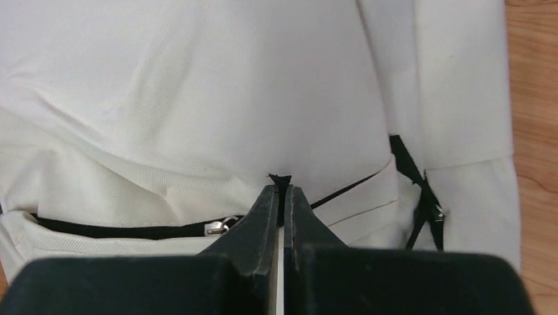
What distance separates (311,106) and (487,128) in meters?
0.104

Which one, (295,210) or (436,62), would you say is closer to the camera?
(295,210)

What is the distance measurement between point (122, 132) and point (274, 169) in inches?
2.94

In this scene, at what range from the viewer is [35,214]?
0.199m

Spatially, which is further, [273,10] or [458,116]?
[458,116]

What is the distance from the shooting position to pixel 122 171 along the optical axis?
17.3 cm

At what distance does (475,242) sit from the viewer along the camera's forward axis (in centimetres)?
19.9

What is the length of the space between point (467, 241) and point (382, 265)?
0.649 feet

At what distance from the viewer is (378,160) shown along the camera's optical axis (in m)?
0.168

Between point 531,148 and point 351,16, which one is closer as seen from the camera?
point 351,16

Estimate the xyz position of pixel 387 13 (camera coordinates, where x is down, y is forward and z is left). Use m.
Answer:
(-0.072, 0.171, -0.054)

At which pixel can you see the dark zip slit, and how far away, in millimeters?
(128, 232), 179 millimeters

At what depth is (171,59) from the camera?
15.4cm

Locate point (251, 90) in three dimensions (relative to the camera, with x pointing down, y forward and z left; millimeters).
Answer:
(-30, 153, 12)

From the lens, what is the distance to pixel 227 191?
16.6 centimetres

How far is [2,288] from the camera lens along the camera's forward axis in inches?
12.80

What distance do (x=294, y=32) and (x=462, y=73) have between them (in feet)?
0.316

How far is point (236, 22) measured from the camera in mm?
149
